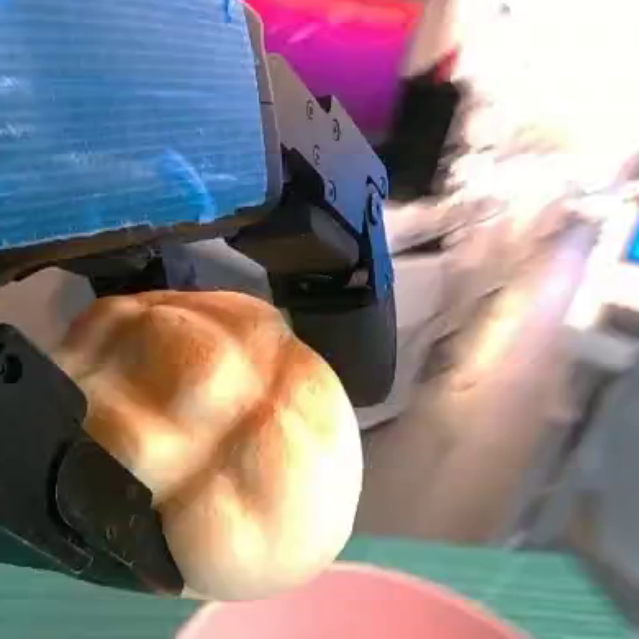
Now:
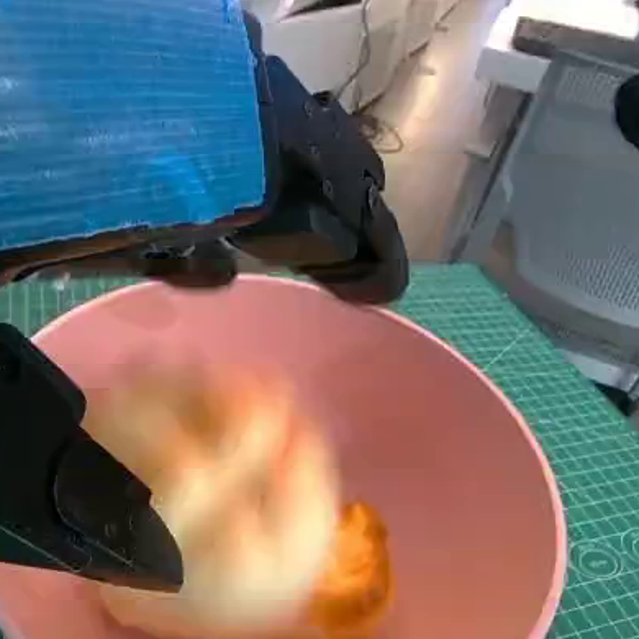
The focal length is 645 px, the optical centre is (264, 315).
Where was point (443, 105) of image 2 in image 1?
[513, 347]
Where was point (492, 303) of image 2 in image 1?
[584, 601]
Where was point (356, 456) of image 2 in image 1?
out of view
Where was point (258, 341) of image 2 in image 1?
[371, 628]
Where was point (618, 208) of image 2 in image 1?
out of view
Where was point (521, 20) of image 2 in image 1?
[606, 302]
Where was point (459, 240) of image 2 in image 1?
[533, 499]
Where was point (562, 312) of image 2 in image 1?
out of view
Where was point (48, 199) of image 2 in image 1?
on the gripper
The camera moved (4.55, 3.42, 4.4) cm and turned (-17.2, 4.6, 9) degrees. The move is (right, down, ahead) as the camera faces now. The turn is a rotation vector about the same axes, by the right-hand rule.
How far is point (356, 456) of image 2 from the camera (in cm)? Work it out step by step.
Same point in image 1: out of view, so can't triangulate
Depth by eye ≈ 30.9 cm
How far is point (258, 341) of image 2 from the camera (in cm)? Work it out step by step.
Same point in image 1: (371, 628)
Lens distortion: small
With the camera's turn undone = (371, 628) rotated by (17.2, -4.6, -9) degrees = (340, 398)
Disparity in x = 340 − 258 = 82 px
Pixels from centre = 340 − 264 = 76 px
Depth = (focal length × move right − pixels from centre × move ahead) / disparity = (645 × 4.55 − 76 × 4.4) / 82 = (2934.75 − 334.4) / 82 = 2600.35 / 82 = 31.7 cm
